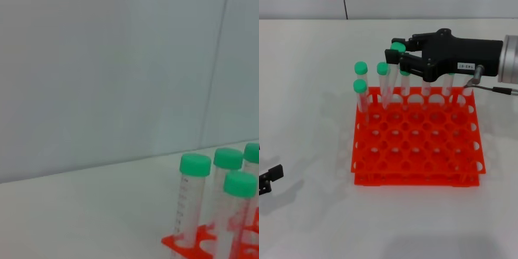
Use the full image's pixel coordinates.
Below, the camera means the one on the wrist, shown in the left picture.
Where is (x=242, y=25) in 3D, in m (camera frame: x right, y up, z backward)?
(0.160, 0.148, -0.746)

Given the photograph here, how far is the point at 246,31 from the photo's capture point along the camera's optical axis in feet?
2.487

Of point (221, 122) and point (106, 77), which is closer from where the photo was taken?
point (106, 77)

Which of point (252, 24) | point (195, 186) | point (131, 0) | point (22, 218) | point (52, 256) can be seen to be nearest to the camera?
point (195, 186)

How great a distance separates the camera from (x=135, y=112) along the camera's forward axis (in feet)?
2.181

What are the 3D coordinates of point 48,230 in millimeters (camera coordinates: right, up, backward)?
(-72, -91, -477)

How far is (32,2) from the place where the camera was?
0.521 m

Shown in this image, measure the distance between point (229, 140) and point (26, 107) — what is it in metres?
0.375

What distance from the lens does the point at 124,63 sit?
2.048ft

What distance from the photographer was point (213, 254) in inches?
13.67

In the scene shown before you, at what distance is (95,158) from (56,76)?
0.414ft

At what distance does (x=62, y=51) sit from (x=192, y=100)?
0.768ft

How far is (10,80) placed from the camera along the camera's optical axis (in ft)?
1.755

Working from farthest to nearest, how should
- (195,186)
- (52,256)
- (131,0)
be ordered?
(131,0) > (52,256) > (195,186)

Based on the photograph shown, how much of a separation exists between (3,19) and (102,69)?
0.136 m

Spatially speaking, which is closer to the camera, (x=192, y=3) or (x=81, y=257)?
(x=81, y=257)

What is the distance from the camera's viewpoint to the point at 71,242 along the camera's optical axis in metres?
0.462

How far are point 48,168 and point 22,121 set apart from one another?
0.235ft

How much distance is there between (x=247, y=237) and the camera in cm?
38.7

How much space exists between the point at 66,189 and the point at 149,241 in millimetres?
130

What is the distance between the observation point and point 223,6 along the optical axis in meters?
0.708

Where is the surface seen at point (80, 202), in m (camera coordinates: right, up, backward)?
(-0.050, -0.075, -0.543)

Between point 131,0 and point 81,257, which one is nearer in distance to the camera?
point 81,257
